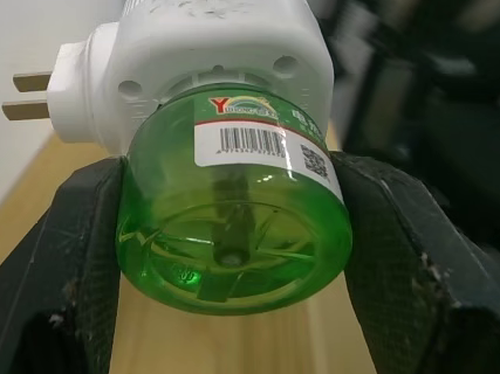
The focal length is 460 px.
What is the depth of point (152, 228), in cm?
7.8
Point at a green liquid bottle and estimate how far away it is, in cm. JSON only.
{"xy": [232, 226], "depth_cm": 7.7}
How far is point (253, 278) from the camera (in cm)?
8.5
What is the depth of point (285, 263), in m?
0.083
